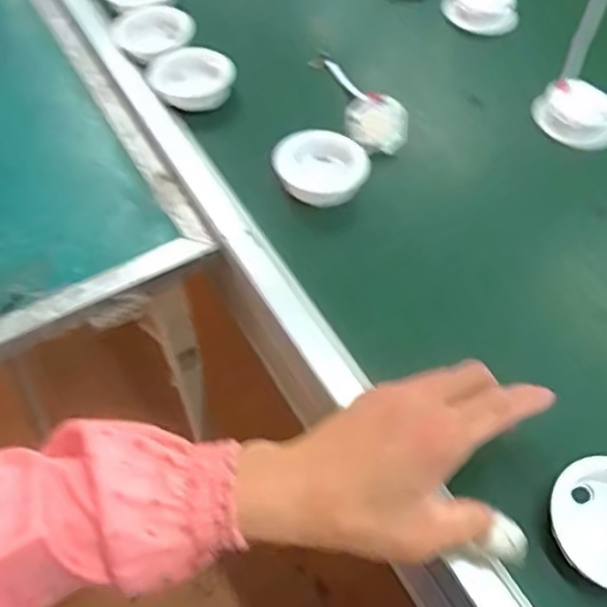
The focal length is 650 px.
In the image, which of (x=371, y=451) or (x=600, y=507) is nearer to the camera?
(x=371, y=451)

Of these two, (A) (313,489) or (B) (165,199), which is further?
(B) (165,199)

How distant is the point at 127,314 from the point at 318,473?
274 millimetres

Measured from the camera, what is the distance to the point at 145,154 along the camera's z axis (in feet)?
1.880

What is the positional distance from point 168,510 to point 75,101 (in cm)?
44.1

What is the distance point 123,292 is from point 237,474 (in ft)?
0.723

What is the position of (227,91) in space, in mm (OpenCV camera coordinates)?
(-69, -194, 587)

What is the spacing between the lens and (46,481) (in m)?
0.334

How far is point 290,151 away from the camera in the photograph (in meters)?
0.548

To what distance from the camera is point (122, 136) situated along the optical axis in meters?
0.589

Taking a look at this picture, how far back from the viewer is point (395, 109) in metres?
0.561

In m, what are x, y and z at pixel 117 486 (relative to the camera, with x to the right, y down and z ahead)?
(-0.087, 0.085, 0.314)

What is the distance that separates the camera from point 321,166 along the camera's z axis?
54.9cm

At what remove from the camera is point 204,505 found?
12.67 inches

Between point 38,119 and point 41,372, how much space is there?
0.839ft

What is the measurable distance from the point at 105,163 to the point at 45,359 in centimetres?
22.7

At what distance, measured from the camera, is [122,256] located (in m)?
0.517

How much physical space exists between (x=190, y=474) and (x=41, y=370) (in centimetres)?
41.5

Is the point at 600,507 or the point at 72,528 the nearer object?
the point at 72,528

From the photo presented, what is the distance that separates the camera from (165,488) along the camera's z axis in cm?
32.3

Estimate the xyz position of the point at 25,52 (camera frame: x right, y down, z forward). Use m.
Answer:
(-0.284, -0.257, 0.660)

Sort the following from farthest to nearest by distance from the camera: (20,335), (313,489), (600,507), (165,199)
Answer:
(165,199) → (20,335) → (600,507) → (313,489)

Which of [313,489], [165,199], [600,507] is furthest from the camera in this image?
[165,199]
